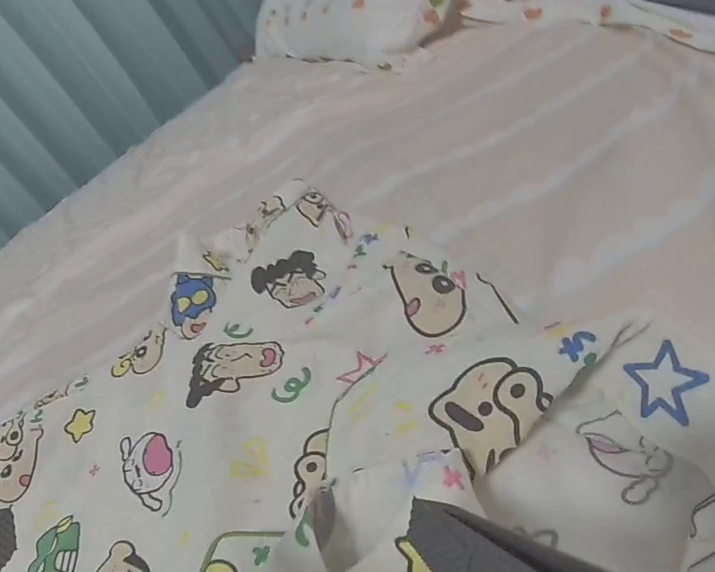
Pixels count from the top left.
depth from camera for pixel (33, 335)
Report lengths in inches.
It's roughly 15.2 in from the lens.

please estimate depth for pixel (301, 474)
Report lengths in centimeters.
Its depth is about 17.5 cm.

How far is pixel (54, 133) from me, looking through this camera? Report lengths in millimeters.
About 1142 mm.

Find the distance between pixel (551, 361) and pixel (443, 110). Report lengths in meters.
That's roughly 0.302 m.

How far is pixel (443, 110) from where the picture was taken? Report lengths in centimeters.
Depth: 38.2 cm.

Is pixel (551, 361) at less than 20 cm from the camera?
Yes

